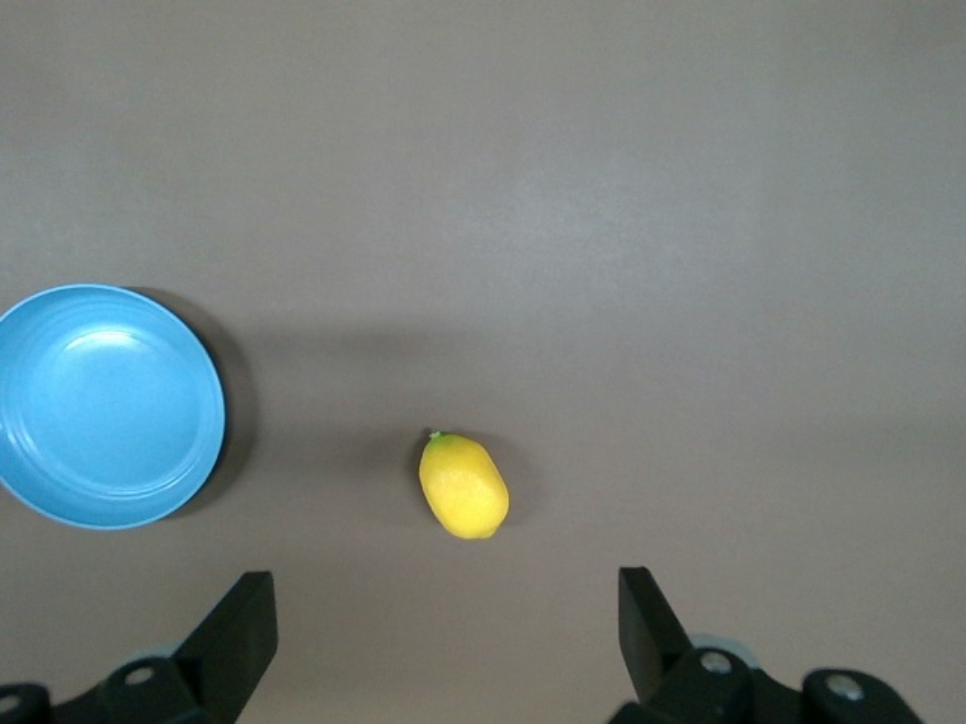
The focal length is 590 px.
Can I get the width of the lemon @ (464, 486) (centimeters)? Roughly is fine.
6 centimeters
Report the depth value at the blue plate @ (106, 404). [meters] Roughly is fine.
0.48 meters
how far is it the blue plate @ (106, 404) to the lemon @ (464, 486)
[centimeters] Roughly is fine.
30 centimeters
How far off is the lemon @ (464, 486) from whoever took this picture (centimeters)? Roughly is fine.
44 centimeters
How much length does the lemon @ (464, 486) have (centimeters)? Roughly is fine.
9 centimeters
